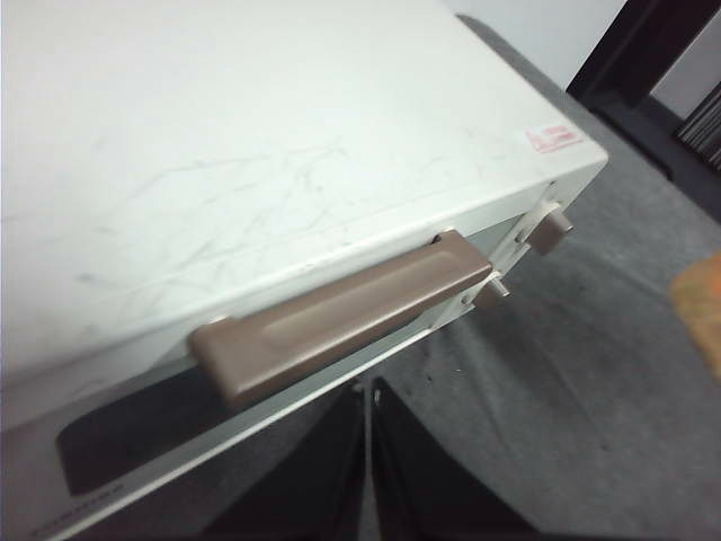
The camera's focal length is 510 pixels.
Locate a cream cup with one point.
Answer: I don't see any cream cup in this image.
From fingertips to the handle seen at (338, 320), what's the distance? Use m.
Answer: Approximately 0.058 m.
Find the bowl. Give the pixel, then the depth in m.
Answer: I can't tell, because I don't see any bowl.
